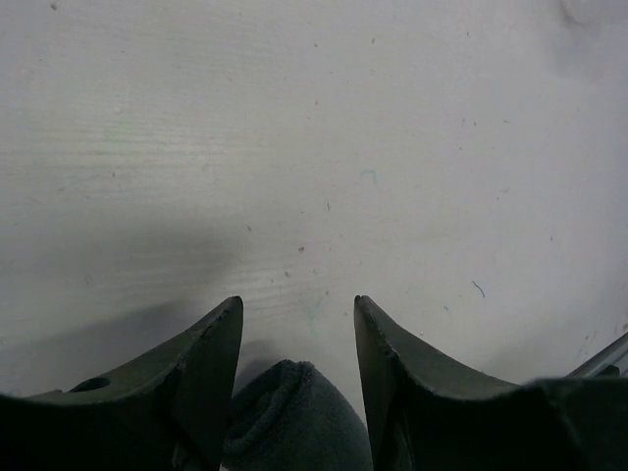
Distance of the dark towel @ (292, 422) from the gripper fingertips? (in inches) Digits only. -> 2.1
